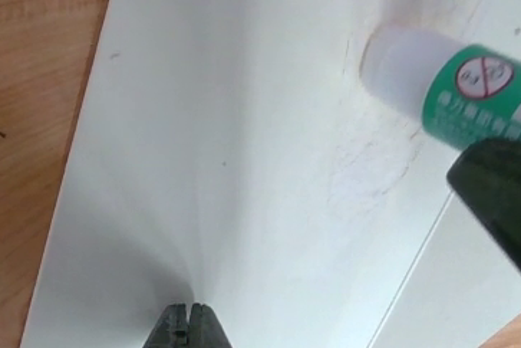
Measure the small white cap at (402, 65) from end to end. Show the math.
Physical size ≈ 1.6 cm
Opposite edges: (382, 99), (424, 31)
Size in pixels = √((424 − 382)² + (99 − 31)²) = 80 px
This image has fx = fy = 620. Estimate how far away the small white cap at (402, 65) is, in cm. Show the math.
Depth = focal length × physical size ÷ size in pixels = 620 × 1.6 ÷ 80 = 12.4 cm
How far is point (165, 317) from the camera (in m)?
0.134
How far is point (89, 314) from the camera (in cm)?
14.1
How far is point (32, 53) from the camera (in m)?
0.106
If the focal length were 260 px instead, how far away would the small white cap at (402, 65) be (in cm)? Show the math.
Depth = focal length × physical size ÷ size in pixels = 260 × 1.6 ÷ 80 = 5.2 cm
